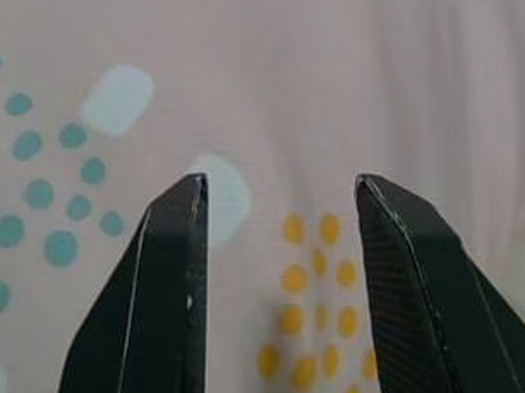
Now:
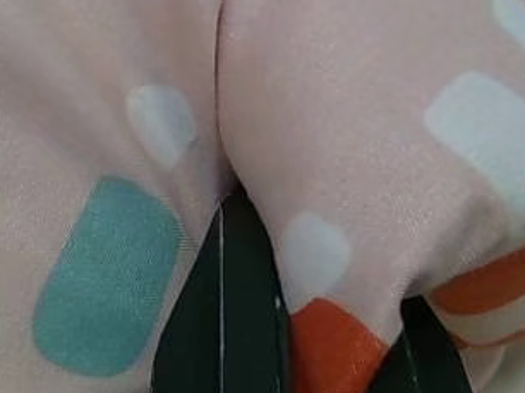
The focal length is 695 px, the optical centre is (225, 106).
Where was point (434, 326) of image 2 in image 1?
on the gripper
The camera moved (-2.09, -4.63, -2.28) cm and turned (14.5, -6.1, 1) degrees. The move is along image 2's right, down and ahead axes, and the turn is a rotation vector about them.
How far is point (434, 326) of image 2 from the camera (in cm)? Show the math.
Same point in image 1: it moves with the camera, so can't triangulate
Depth ≈ 7.3 cm
